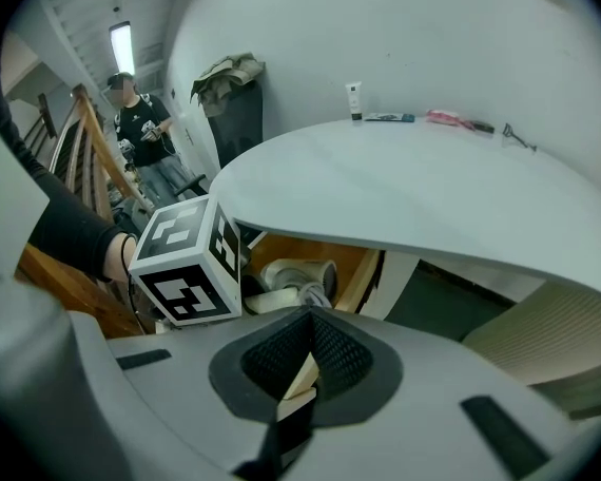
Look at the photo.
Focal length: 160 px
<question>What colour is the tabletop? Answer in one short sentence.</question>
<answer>The tabletop is white.</answer>
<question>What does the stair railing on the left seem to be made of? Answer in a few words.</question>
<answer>It seems to be wood.</answer>
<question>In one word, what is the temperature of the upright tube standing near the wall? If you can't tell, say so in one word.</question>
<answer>Unknown</answer>
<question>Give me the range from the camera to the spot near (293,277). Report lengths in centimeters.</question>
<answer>approx. 20.9 cm</answer>
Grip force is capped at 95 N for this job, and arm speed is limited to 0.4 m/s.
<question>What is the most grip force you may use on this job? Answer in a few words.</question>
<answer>95 N at most</answer>
